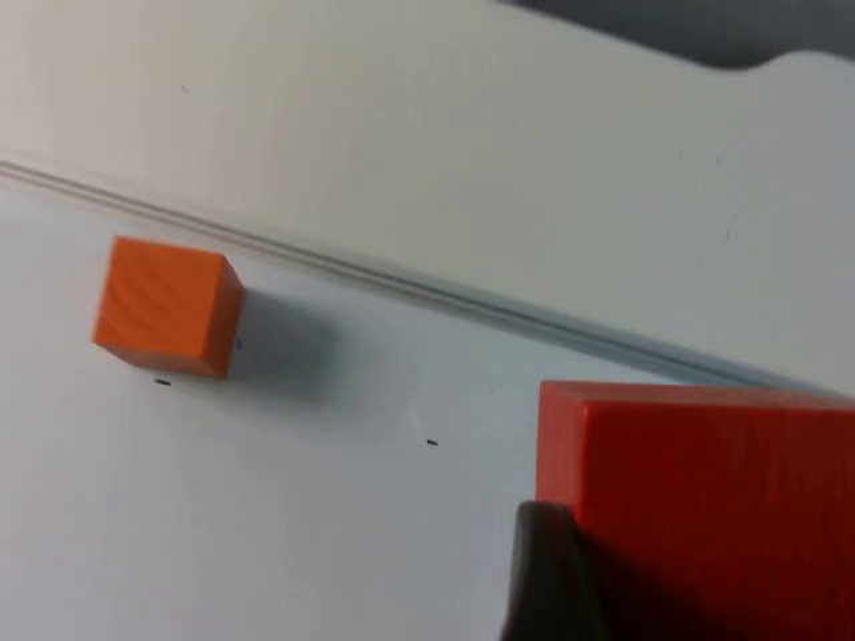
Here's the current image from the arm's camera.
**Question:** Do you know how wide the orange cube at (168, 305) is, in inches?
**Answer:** 2.6

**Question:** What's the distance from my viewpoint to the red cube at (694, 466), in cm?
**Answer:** 10.5

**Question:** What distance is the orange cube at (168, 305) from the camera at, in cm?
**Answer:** 35.9

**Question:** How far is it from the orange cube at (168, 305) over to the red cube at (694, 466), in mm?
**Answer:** 296

